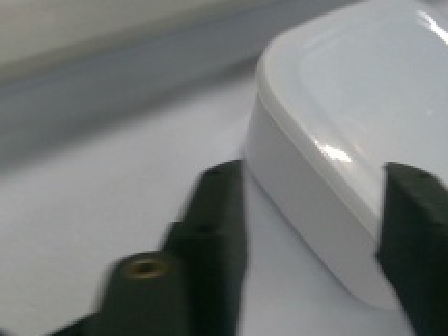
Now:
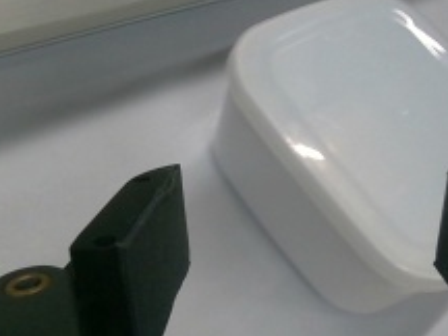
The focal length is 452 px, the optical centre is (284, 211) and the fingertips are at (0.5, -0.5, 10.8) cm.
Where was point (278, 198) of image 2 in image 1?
[308, 198]
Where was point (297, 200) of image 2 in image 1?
[326, 199]
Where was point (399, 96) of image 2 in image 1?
[423, 96]
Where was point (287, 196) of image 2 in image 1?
[316, 196]
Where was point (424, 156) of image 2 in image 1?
[447, 154]
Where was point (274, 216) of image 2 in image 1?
[304, 216]
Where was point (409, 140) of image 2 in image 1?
[433, 138]
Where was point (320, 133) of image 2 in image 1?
[346, 135]
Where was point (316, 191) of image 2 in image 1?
[343, 191]
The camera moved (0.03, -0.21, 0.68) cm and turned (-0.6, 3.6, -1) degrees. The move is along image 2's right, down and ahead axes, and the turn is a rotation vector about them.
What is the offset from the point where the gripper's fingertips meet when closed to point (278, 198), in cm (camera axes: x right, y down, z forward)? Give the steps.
Same point in image 1: (308, 198)
Lens distortion: small
Without the rotation = (308, 198) rotated by (0.6, -3.6, 1) degrees = (280, 193)
Disparity in y = 193 - 198 = -5 px, too small to triangulate
Estimated depth ~ 18.6 cm
Right of the camera = (x - centre x) * depth / focal length = (278 - 284) * 18.6 / 452 = -0.2 cm
Down from the camera = (y - centre y) * depth / focal length = (198 - 211) * 18.6 / 452 = -0.5 cm
Offset = (right, down, depth) - fingertips = (-0.2, -0.5, 18.6) - (0.5, -0.5, 10.8) = (-0.7, 0.0, 7.8) cm
Between the fingers? no
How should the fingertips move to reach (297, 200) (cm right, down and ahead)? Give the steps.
Same point in image 1: (326, 199)
Lens distortion: small
Without the rotation = (326, 199) rotated by (0.6, -3.6, 1) degrees = (298, 195)
Disparity in y = 195 - 200 = -5 px, too small to triangulate
Estimated depth ~ 17.5 cm
Right of the camera = (x - centre x) * depth / focal length = (297 - 284) * 17.5 / 452 = 0.5 cm
Down from the camera = (y - centre y) * depth / focal length = (200 - 211) * 17.5 / 452 = -0.4 cm
Offset = (right, down, depth) - fingertips = (0.5, -0.4, 17.5) - (0.5, -0.5, 10.8) = (0.0, 0.1, 6.7) cm
Between the fingers? no
